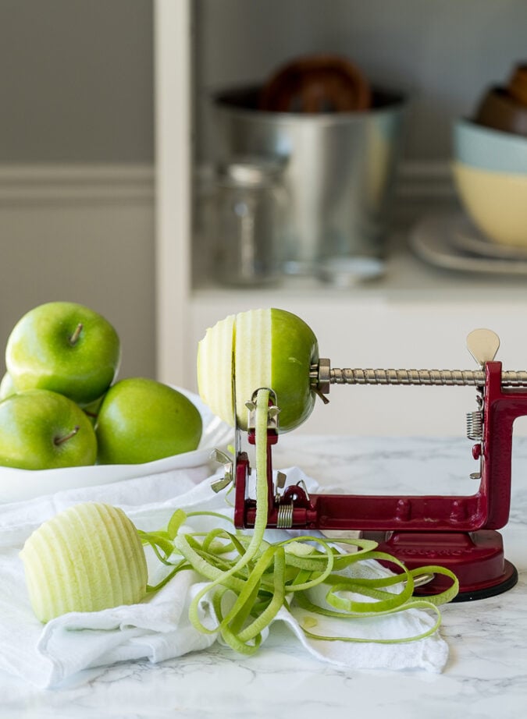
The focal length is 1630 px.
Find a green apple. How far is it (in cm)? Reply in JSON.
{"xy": [84, 561], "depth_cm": 103.7}
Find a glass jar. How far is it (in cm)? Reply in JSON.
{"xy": [249, 222], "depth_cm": 195.9}
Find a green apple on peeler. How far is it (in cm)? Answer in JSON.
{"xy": [258, 364], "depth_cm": 106.9}
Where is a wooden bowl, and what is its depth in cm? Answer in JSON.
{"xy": [316, 86], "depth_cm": 200.2}
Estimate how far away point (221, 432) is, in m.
1.280
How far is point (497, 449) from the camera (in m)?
1.092
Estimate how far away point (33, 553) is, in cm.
104.4
